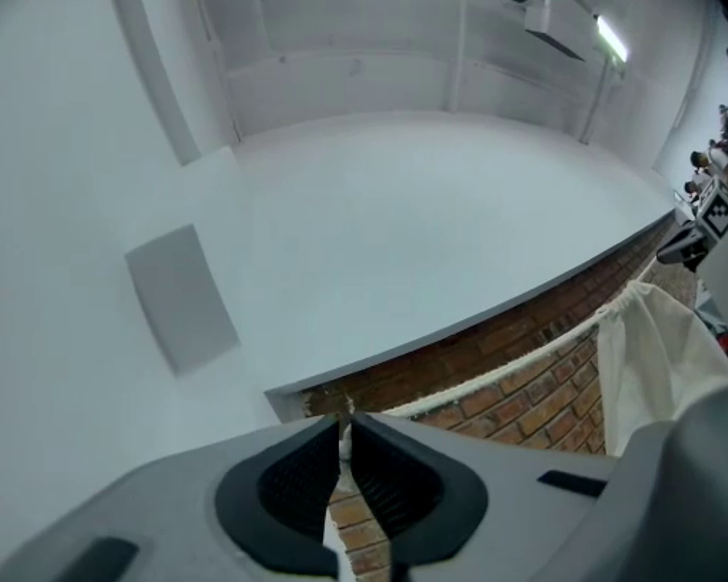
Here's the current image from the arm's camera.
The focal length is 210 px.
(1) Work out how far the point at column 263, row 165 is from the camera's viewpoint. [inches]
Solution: 33.3 in.
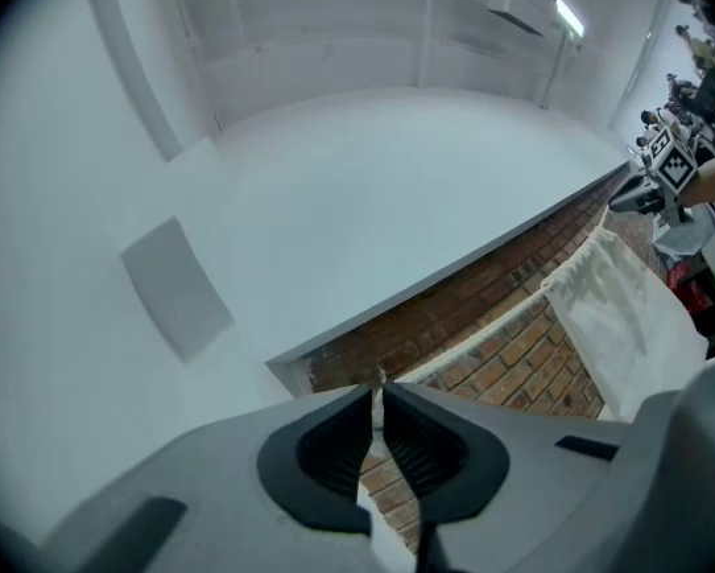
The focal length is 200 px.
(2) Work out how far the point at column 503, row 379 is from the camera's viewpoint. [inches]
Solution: 16.4 in.
